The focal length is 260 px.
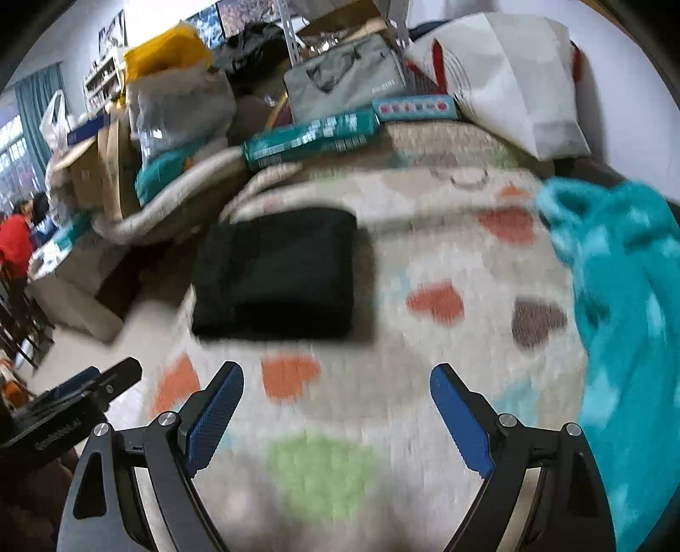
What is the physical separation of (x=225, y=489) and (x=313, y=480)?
83 mm

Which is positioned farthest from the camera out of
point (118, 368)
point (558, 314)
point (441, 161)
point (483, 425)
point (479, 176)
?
point (441, 161)

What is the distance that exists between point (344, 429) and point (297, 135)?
583 millimetres

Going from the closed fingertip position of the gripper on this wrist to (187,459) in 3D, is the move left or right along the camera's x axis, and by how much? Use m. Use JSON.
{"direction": "left", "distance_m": 0.046}

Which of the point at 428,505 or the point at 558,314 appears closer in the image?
the point at 428,505

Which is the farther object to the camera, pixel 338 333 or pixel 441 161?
pixel 441 161

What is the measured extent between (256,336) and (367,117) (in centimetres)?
52.4

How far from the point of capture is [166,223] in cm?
56.8

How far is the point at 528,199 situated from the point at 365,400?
374 mm

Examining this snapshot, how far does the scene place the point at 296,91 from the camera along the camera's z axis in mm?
657

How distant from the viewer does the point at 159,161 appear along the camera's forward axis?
1.719ft

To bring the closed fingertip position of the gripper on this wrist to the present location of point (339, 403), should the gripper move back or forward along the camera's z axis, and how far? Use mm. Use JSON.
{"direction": "forward", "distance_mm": 87}

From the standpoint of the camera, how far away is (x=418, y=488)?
149mm

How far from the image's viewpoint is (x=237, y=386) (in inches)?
4.21

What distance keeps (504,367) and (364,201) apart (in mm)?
334

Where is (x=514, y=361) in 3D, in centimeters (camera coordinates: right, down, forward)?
(17.0, 6.6, 20.1)

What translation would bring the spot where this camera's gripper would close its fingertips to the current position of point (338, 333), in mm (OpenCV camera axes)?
(1, 3, 123)

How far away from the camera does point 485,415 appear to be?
7.1 centimetres

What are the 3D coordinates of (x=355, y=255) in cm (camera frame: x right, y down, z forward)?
(2.6, -5.0, 34.5)

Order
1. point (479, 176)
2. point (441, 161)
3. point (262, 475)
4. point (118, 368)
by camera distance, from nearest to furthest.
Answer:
point (118, 368)
point (262, 475)
point (479, 176)
point (441, 161)

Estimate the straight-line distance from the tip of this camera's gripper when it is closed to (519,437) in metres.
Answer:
0.092

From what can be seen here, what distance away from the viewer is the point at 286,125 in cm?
70.0

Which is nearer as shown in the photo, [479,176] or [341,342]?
[341,342]

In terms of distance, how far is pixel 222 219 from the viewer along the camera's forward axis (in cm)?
55.6

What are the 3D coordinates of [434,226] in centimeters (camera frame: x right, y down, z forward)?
(13.6, -9.2, 33.7)

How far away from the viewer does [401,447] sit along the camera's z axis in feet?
0.581

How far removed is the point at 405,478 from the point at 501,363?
0.445 feet
